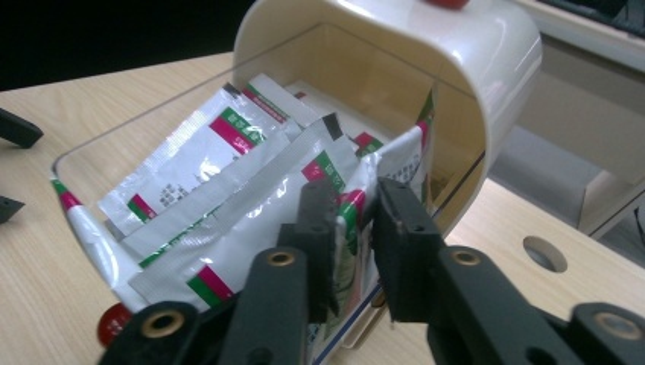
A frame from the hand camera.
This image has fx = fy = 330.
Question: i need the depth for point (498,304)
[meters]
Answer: 0.055 meters

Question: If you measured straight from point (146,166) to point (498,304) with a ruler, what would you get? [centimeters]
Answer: 14.6 centimeters

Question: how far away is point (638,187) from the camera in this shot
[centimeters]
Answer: 122.9 centimeters

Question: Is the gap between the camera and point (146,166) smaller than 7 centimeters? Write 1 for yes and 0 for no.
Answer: 0

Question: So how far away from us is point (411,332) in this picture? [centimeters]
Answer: 25.9 centimeters

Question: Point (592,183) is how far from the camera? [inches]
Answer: 64.8 inches

